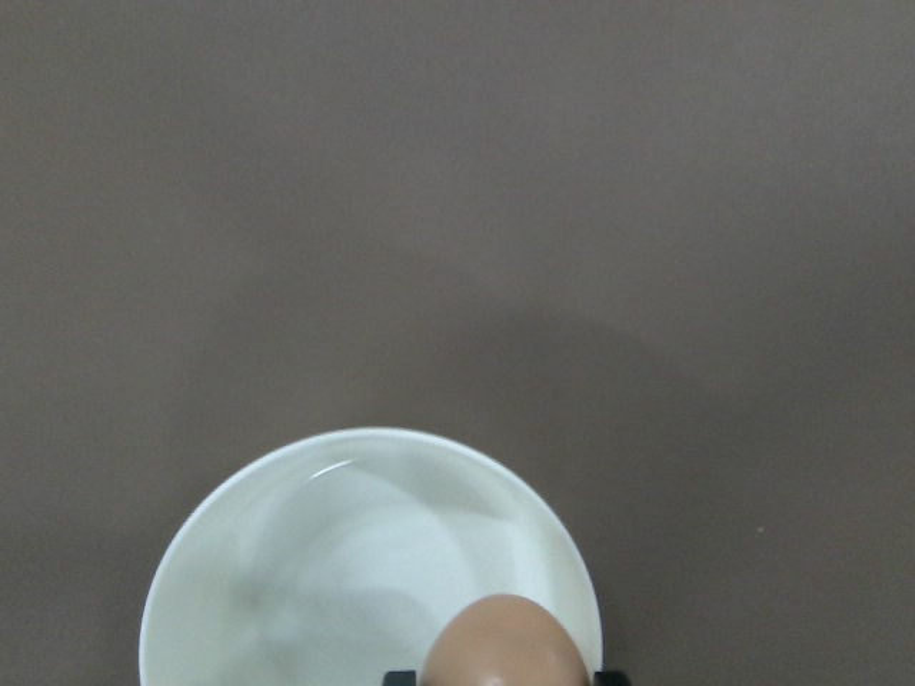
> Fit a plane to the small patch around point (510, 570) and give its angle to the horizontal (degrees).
Roughly 23°.
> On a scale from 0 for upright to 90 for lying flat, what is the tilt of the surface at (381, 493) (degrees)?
Roughly 84°.
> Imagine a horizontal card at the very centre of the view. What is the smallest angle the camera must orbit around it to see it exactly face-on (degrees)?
Roughly 5°.
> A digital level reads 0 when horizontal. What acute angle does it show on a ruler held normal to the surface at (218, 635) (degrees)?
Roughly 27°.
